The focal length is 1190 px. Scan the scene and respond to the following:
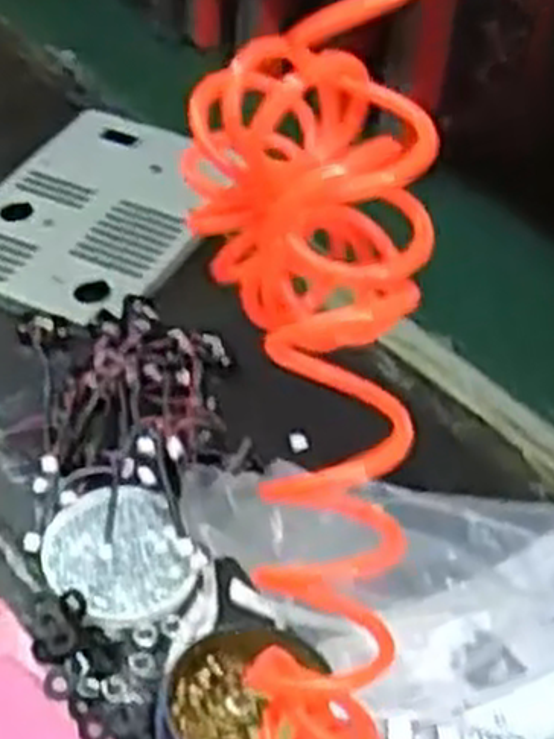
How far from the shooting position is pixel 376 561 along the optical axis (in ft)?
1.883

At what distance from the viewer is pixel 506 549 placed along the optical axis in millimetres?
804

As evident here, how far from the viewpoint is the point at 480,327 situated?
1.004 m

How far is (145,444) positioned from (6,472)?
105 mm

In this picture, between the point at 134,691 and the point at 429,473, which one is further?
the point at 429,473

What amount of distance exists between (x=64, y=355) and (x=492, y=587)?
1.206 ft

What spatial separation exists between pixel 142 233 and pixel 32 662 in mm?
409

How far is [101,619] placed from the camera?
73.5 centimetres

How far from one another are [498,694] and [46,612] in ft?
0.900

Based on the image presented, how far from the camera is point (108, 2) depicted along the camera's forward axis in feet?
4.391

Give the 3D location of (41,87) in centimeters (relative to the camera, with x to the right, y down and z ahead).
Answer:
(-24.5, -29.4, 121.9)

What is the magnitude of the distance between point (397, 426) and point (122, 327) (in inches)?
14.57

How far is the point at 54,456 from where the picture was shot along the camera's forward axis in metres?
0.816

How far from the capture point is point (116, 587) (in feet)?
2.491

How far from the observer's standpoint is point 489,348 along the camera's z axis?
100.1cm

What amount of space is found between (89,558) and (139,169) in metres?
0.442

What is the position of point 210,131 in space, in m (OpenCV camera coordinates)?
(-0.036, -0.128, 0.633)

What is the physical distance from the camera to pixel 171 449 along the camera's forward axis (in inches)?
31.22

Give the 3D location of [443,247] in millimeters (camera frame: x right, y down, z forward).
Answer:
(142, -105, 1012)

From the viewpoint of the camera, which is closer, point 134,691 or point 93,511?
point 134,691
